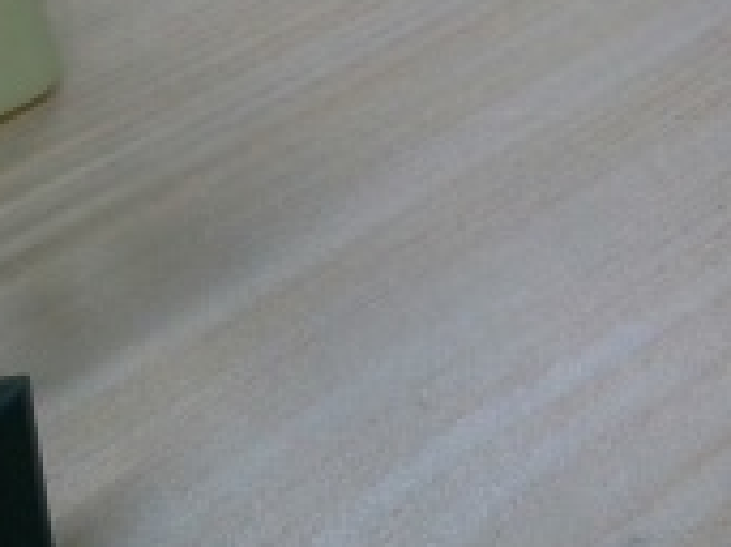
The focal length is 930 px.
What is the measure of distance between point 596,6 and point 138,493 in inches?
4.08

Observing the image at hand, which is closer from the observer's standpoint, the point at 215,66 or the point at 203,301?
the point at 203,301

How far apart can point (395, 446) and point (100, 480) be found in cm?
3.3

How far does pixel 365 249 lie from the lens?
122mm

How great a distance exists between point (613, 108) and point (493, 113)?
0.058 feet

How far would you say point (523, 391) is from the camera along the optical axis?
10.8 cm

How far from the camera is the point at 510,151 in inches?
5.19

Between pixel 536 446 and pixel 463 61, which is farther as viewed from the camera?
pixel 463 61

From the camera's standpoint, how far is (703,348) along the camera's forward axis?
0.111 metres

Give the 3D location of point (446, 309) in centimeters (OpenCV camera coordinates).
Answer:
(1.0, 0.5, 11.6)

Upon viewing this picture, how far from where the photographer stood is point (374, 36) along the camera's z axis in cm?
14.7

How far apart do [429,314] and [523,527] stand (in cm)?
3.0

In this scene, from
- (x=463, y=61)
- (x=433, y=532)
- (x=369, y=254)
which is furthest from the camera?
(x=463, y=61)

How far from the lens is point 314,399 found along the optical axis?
0.108 m

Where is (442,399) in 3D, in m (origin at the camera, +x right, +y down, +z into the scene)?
(0.009, 0.015, 0.108)

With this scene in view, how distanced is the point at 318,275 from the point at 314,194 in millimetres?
14

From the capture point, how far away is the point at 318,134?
0.441ft

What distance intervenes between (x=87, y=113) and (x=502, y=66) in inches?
2.42

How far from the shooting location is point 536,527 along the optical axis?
0.098m

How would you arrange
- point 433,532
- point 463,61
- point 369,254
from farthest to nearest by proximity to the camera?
1. point 463,61
2. point 369,254
3. point 433,532

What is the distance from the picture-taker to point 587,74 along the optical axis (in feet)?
0.462

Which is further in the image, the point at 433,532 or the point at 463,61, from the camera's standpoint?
the point at 463,61

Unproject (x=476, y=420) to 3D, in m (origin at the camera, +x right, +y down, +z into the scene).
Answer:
(0.013, 0.017, 0.106)
